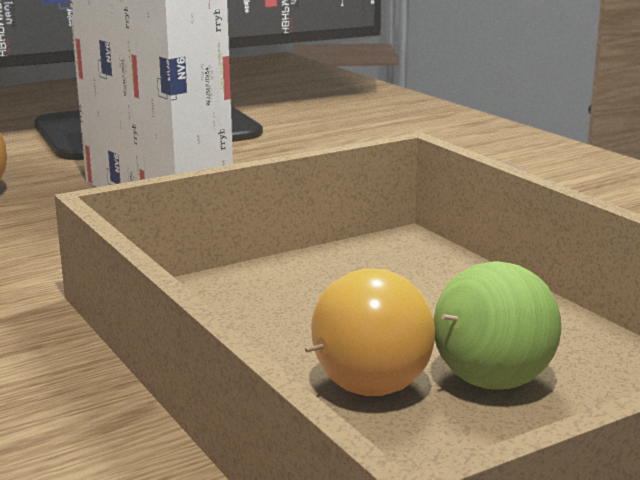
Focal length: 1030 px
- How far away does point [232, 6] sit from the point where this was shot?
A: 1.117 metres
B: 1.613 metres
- A
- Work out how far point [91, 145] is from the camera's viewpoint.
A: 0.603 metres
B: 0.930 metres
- B
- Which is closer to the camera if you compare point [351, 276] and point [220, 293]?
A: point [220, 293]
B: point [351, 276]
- B
